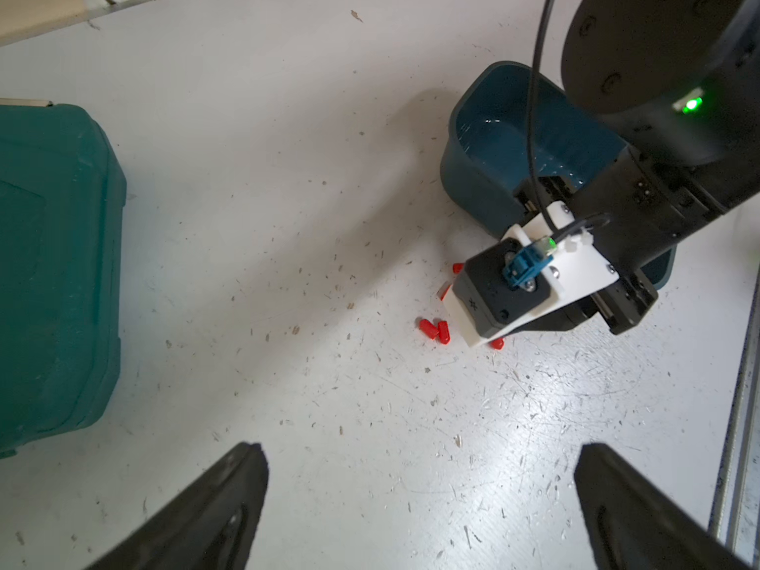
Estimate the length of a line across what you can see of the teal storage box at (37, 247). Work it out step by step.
Physical size ≈ 18.2 cm
Endpoints: (37, 106), (37, 438)
Size in pixels = 438 − 106 = 332 px
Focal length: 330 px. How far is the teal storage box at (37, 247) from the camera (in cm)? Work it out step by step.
Distance = focal length × physical size ÷ size in pixels = 330 × 18.2 ÷ 332 = 18.1 cm
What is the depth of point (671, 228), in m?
0.172
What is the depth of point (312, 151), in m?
0.314
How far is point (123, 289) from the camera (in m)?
0.230
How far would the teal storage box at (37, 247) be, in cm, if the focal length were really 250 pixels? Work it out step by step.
Distance = focal length × physical size ÷ size in pixels = 250 × 18.2 ÷ 332 = 13.7 cm
